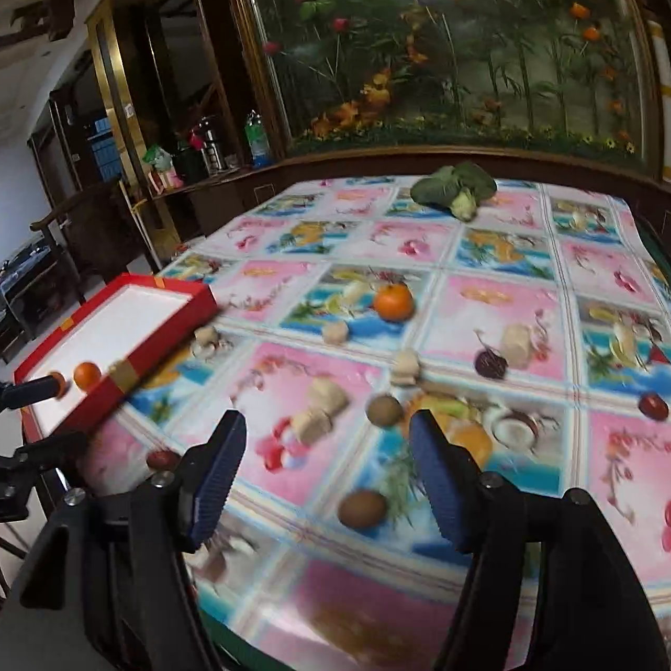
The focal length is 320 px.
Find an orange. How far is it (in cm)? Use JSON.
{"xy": [394, 301], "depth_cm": 27.5}
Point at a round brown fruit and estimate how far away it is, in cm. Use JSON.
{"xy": [362, 509], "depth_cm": 14.8}
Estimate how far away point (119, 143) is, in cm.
172.5
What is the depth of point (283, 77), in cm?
120.6
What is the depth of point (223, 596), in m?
0.13
